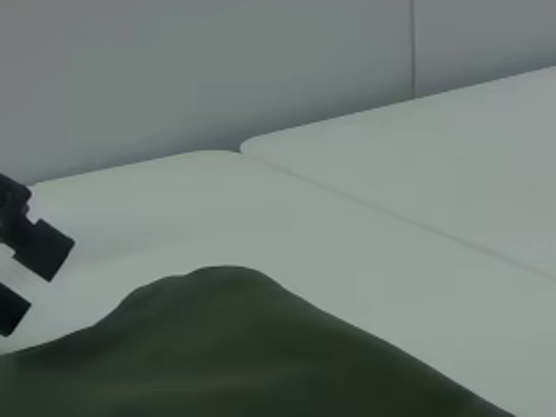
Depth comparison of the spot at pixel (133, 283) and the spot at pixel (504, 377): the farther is the spot at pixel (133, 283).
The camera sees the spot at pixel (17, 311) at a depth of 22.3 inches.
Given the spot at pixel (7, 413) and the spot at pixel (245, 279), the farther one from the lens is the spot at pixel (245, 279).
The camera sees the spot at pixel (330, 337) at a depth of 21.4 inches.
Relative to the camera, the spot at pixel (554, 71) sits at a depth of 40.7 inches.
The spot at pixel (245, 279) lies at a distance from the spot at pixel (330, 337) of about 2.7 inches.
